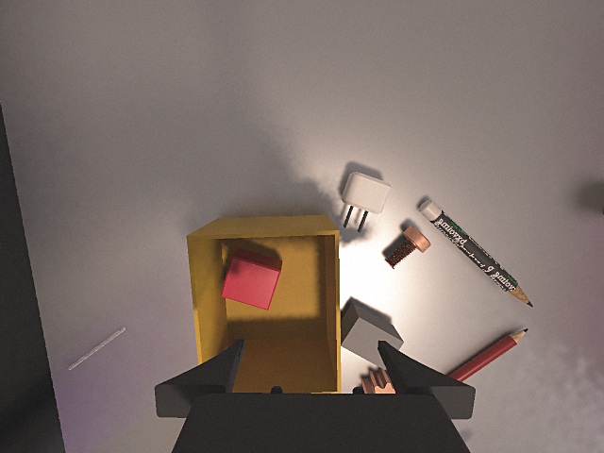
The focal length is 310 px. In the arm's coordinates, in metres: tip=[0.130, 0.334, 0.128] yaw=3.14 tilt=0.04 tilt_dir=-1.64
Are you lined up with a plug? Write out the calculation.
Plug: at (364, 195)
Where the gripper would land: (306, 286)
Gap right in the picture: about 0.043 m
Gap up in the picture: about 0.081 m
Picture right, in the arm's axes = (cos(yaw), sin(yaw)) = (cos(3.14), sin(3.14)) = (-1.000, 0.002)
Picture up, in the arm's axes = (-sin(yaw), cos(yaw)) = (-0.002, -1.000)
Move = gap right * picture right + gap up * picture up = 0.043 * (-1.000, 0.002) + 0.081 * (-0.002, -1.000) = (-0.043, -0.081) m
New position = tip + move = (0.130, 0.334) + (-0.043, -0.081) = (0.087, 0.253) m
Length of the move = sqrt((-0.043)^2 + (-0.081)^2) = 0.092 m
Lined up (within 0.02 m)? 0.092 >= 0.02, so no
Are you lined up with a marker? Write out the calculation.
Marker: at (472, 249)
Where the gripper would land: (306, 286)
Gap right in the picture: about 0.137 m
Gap up in the picture: about 0.037 m
Picture right, in the arm's axes = (cos(yaw), sin(yaw)) = (cos(3.14), sin(3.14)) = (-1.000, 0.002)
Picture up, in the arm's axes = (-sin(yaw), cos(yaw)) = (-0.002, -1.000)
Move = gap right * picture right + gap up * picture up = 0.137 * (-1.000, 0.002) + 0.037 * (-0.002, -1.000) = (-0.137, -0.037) m
New position = tip + move = (0.130, 0.334) + (-0.137, -0.037) = (-0.007, 0.297) m
Length of the move = sqrt((-0.137)^2 + (-0.037)^2) = 0.142 m
Lined up (within 0.02 m)? 0.142 >= 0.02, so no
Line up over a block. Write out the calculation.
Block: at (251, 278)
Where the gripper would land: (306, 286)
Gap right in the picture: about -0.043 m
Gap up in the picture: about 0.016 m
Picture right, in the arm's axes = (cos(yaw), sin(yaw)) = (cos(3.14), sin(3.14)) = (-1.000, 0.002)
Picture up, in the arm's axes = (-sin(yaw), cos(yaw)) = (-0.002, -1.000)
Move = gap right * picture right + gap up * picture up = -0.043 * (-1.000, 0.002) + 0.016 * (-0.002, -1.000) = (0.043, -0.016) m
New position = tip + move = (0.130, 0.334) + (0.043, -0.016) = (0.173, 0.318) m
Length of the move = sqrt(0.043^2 + (-0.016)^2) = 0.046 m
Lined up already (within 0.02 m)? 0.046 >= 0.02, so no
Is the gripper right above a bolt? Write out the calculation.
Bolt: at (409, 246)
Where the gripper would land: (306, 286)
Gap right in the picture: about 0.083 m
Gap up in the picture: about 0.039 m
Picture right, in the arm's axes = (cos(yaw), sin(yaw)) = (cos(3.14), sin(3.14)) = (-1.000, 0.002)
Picture up, in the arm's axes = (-sin(yaw), cos(yaw)) = (-0.002, -1.000)
Move = gap right * picture right + gap up * picture up = 0.083 * (-1.000, 0.002) + 0.039 * (-0.002, -1.000) = (-0.083, -0.039) m
New position = tip + move = (0.130, 0.334) + (-0.083, -0.039) = (0.047, 0.295) m
Length of the move = sqrt((-0.083)^2 + (-0.039)^2) = 0.092 m
Lined up (within 0.02 m)? 0.092 >= 0.02, so no
